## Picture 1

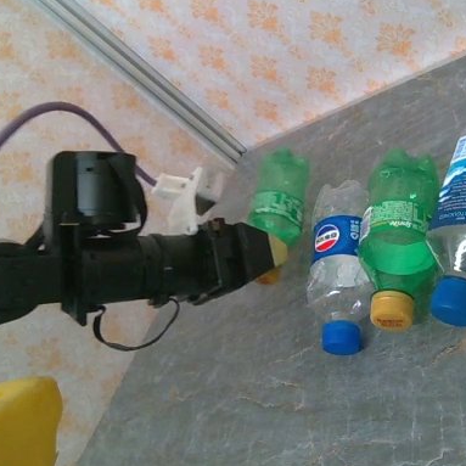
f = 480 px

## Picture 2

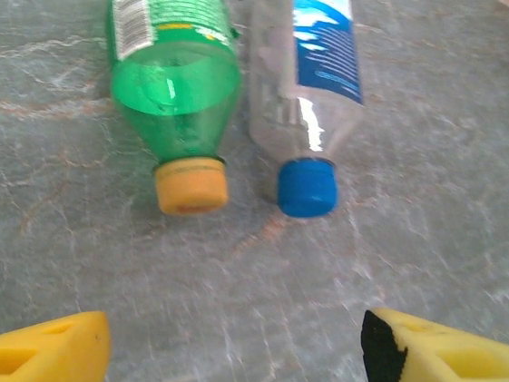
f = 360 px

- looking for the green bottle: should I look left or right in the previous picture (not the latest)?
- right
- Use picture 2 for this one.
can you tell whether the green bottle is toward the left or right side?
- left
